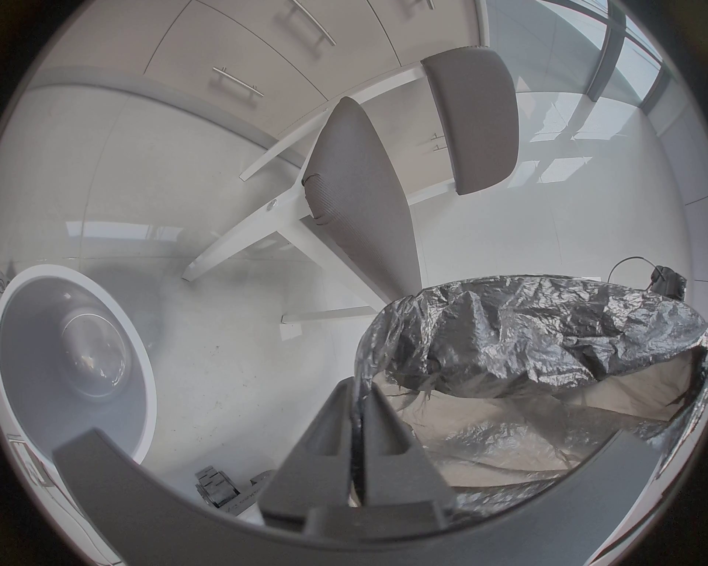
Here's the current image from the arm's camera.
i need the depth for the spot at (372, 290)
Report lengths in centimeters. 31.7 cm
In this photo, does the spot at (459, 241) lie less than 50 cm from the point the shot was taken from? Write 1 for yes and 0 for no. 0
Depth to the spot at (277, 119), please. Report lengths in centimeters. 44.0 cm
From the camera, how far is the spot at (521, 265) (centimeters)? 83.9 cm
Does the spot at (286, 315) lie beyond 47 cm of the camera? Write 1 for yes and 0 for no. 1
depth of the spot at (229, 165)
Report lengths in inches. 18.9 in
